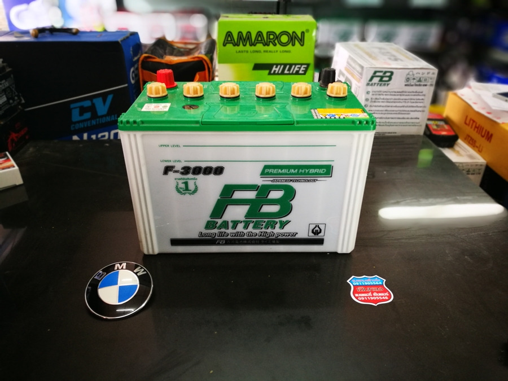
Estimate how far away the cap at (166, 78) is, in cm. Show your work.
Edges: (157, 70), (176, 85)
Real span ≈ 3.6 cm
Apparent span = √((176 − 157)² + (85 − 70)²) = 24 px
Focal length ≈ 400 px
Distance = focal length × real span / apparent span = 400 × 3.6 / 24 = 60.0 cm
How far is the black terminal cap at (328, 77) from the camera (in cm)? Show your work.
Edges: (326, 67), (326, 88)
Real span ≈ 3.0 cm
Apparent span = 88 − 67 = 21 px
Distance = focal length × real span / apparent span = 400 × 3.0 / 21 = 57.1 cm
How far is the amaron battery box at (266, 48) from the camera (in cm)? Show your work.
Edges: (217, 48), (314, 48)
Real span ≈ 26.6 cm
Apparent span = 314 − 217 = 97 px
Distance = focal length × real span / apparent span = 400 × 26.6 / 97 = 109.7 cm
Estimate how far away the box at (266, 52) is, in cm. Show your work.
Edges: (216, 48), (314, 48)
Real span ≈ 26.8 cm
Apparent span = 314 − 216 = 98 px
Distance = focal length × real span / apparent span = 400 × 26.8 / 98 = 109.4 cm
